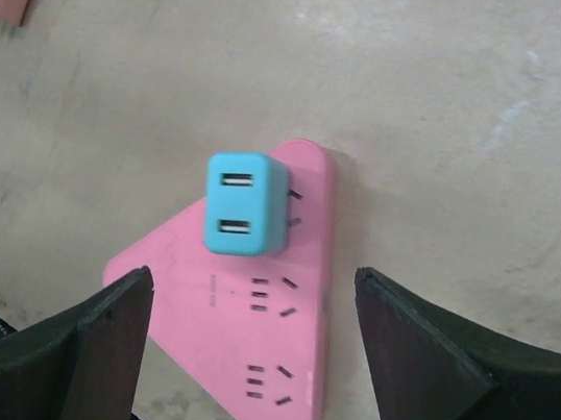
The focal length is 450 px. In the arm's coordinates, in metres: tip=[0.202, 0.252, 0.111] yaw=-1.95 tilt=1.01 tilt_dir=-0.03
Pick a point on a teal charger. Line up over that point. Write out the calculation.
Teal charger: at (246, 182)
Spot straight below the gripper: (326, 268)
Offset right in the picture ≈ -0.012 m
Offset up in the picture ≈ 0.034 m
Picture right, in the arm's axes = (cos(yaw), sin(yaw)) = (cos(-1.95), sin(-1.95)) = (-0.370, -0.929)
Picture up, in the arm's axes = (-sin(yaw), cos(yaw)) = (0.929, -0.370)
Move = offset right * picture right + offset up * picture up = -0.012 * (-0.370, -0.929) + 0.034 * (0.929, -0.370) = (0.036, -0.001) m
Goal = tip + move = (0.202, 0.252) + (0.036, -0.001) = (0.238, 0.251) m
Length of the move = sqrt(0.036^2 + (-0.001)^2) = 0.036 m
Lined up before moving (within 0.02 m)? 0.036 >= 0.02, so no
